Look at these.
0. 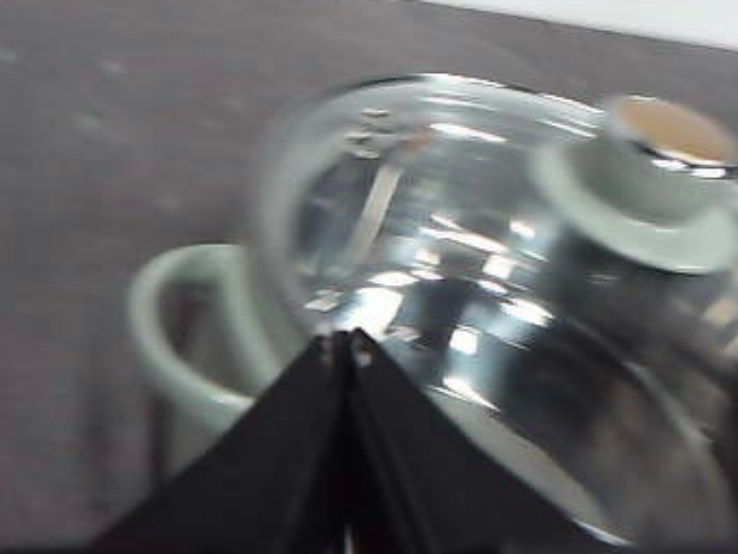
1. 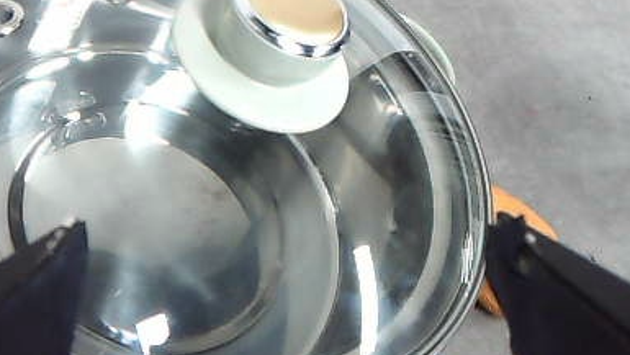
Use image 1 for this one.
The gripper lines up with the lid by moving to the left.
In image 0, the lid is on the right.
